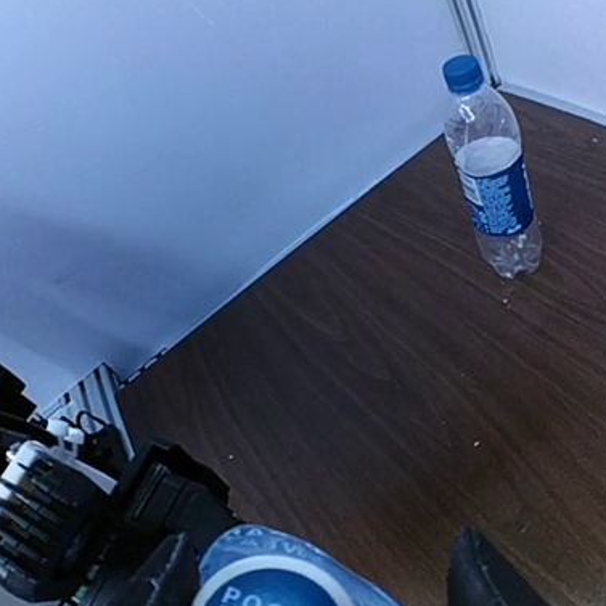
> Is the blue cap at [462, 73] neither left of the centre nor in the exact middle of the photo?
yes
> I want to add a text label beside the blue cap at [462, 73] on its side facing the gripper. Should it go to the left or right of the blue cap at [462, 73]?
left
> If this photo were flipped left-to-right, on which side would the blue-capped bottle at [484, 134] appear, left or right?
left
